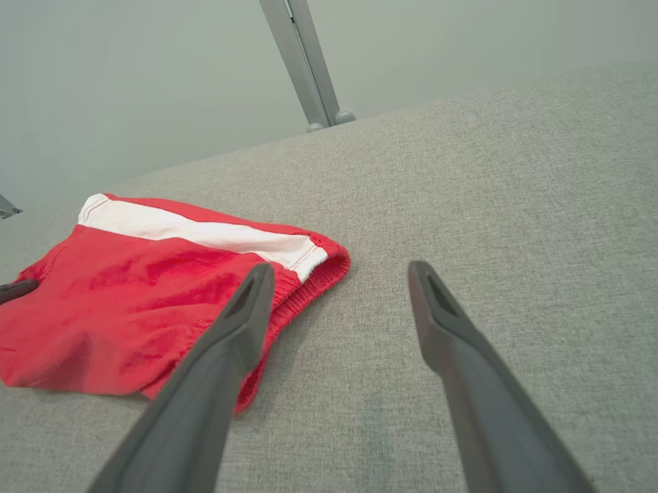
What's the straight distance from point [221, 202] over to point [571, 324]? Answer in mm.
approximately 271 millimeters

What's the straight distance from point [636, 134] over to point [511, 318]? Answer in mm.
approximately 171 millimeters

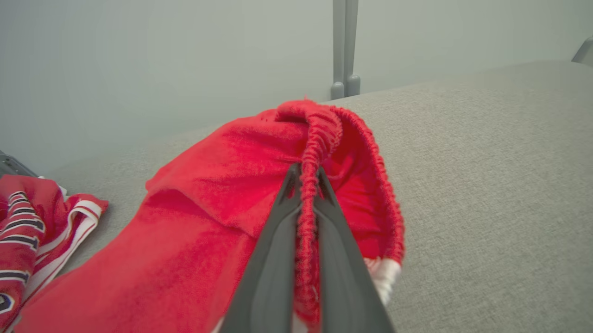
What's the straight distance from point [505, 272] over to point [434, 302]? Answer in mm.
approximately 60 millimeters

What's the straight distance from point [252, 83] over to point [79, 169]? Answer in mm.
approximately 400 millimeters

